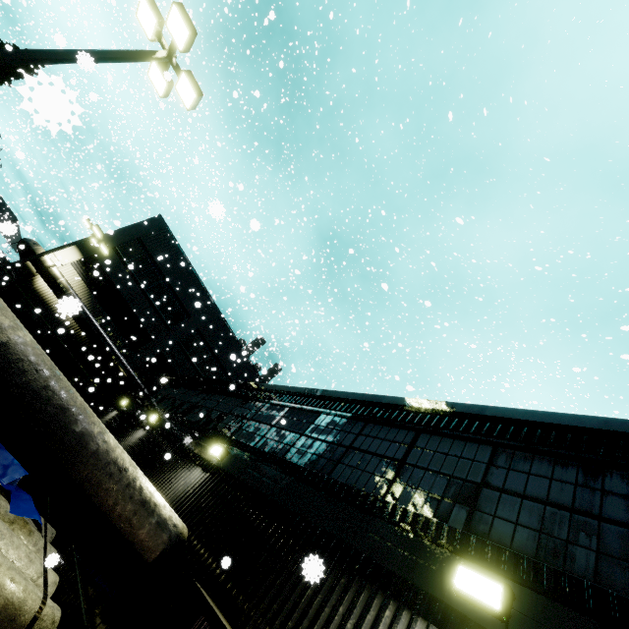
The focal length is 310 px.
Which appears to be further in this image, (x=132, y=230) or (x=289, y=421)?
(x=132, y=230)

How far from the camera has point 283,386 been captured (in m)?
9.16

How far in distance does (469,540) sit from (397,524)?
0.86 meters

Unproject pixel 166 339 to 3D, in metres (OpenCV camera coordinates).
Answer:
(-11.11, 1.88, 23.62)

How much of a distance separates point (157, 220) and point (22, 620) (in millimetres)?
24056

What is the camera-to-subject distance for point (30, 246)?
1836 centimetres

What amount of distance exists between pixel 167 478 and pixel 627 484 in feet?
28.7

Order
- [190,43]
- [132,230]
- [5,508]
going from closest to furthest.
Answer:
[5,508]
[190,43]
[132,230]

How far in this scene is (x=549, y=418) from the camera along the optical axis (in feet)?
14.1

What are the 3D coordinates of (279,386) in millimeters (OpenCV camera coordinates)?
(-1032, 2137, 9305)

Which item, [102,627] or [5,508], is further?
[5,508]

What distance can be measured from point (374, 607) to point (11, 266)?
22908 millimetres

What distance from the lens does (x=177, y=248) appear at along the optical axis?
82.4 ft

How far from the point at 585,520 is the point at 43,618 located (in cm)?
772

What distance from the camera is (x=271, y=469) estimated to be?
6.33 m

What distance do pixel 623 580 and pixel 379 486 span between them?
109 inches

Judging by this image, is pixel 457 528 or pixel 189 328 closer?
pixel 457 528

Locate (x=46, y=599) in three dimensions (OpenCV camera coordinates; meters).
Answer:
(-4.37, 4.64, 5.13)

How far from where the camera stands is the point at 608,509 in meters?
3.35

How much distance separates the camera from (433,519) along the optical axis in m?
4.02

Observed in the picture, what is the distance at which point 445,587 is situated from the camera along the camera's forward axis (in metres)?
3.29

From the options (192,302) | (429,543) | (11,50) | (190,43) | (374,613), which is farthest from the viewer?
(192,302)

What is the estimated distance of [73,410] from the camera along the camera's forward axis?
4.82 meters
